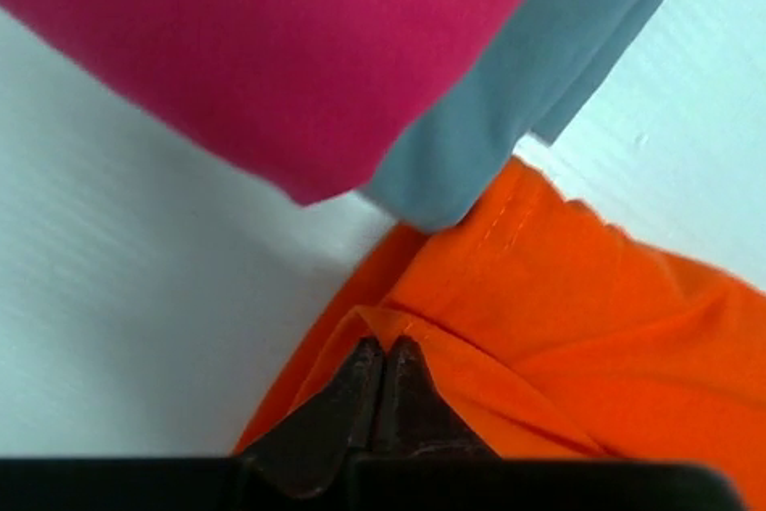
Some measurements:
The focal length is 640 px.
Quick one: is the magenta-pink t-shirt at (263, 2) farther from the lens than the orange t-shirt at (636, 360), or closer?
Closer
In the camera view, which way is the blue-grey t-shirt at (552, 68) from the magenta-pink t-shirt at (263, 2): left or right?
Right
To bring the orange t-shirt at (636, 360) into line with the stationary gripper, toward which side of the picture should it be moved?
Left
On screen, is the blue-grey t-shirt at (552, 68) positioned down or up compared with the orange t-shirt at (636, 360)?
Up
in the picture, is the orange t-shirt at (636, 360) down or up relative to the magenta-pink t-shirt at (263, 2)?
Down
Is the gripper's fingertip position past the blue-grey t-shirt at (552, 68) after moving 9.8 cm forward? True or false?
True
